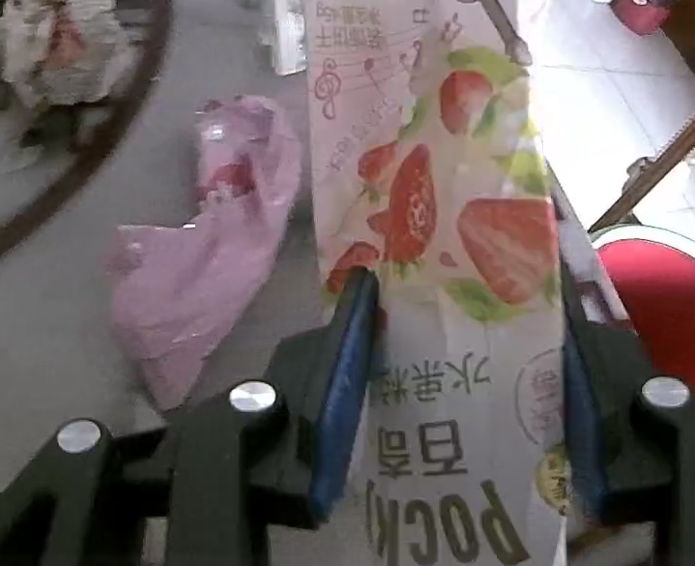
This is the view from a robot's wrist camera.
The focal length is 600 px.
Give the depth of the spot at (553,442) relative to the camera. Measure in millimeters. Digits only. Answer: 94
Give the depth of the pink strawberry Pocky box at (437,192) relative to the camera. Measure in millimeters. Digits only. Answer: 109
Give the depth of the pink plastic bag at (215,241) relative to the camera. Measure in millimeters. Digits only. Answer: 239
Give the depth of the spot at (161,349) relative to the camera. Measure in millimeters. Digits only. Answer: 229
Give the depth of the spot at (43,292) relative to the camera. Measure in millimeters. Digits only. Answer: 235
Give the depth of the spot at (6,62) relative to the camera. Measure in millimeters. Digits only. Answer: 228
